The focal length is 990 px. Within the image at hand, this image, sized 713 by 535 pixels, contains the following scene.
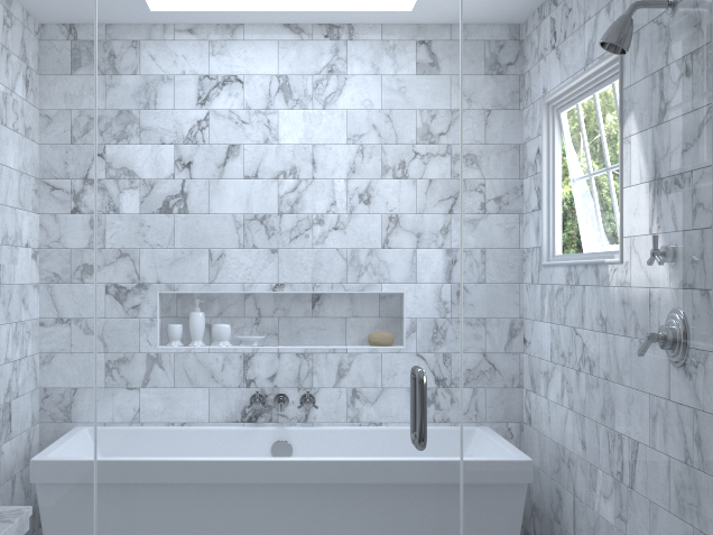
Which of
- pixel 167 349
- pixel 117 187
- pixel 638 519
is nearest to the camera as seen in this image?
pixel 638 519

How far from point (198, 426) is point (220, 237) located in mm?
1297

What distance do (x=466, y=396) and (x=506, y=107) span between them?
7.22 feet

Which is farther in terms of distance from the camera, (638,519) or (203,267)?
(203,267)

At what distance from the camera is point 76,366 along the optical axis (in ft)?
20.5

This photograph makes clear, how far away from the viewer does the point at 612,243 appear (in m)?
6.33

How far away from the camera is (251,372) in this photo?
6200mm

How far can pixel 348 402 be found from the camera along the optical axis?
6190 mm

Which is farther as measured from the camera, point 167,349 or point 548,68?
point 548,68

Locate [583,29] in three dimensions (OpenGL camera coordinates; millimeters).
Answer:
(1510, 1587, -6776)

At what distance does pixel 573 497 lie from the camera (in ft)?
18.4

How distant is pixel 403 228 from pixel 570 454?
1.89m

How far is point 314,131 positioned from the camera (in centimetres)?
698

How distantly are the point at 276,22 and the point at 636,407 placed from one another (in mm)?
3830

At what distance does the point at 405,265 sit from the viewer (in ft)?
21.7

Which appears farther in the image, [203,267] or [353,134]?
[353,134]

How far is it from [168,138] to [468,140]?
6.92 feet

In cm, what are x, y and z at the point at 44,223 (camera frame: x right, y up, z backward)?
(-213, 30, -665)

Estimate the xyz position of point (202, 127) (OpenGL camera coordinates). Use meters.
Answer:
(-1.09, 0.99, -6.94)

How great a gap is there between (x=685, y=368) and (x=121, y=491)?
2.99 meters

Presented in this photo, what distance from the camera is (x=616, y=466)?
5.31 m

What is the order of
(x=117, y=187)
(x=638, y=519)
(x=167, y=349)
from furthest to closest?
1. (x=117, y=187)
2. (x=167, y=349)
3. (x=638, y=519)

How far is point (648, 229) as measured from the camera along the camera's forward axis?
5.70m
